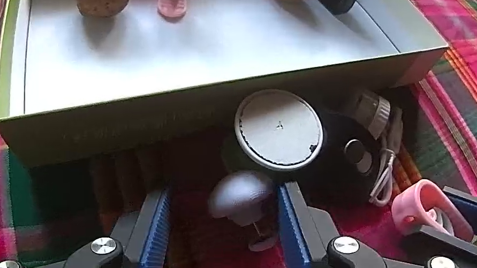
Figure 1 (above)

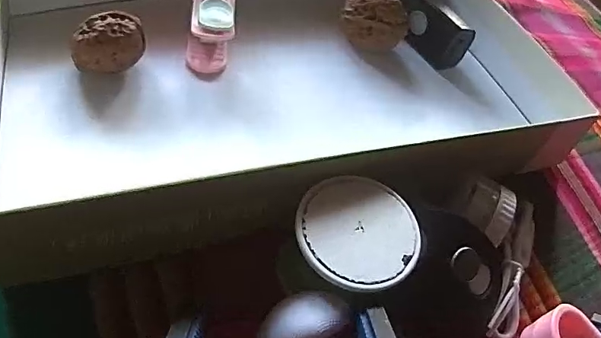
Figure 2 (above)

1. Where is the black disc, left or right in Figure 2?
Right.
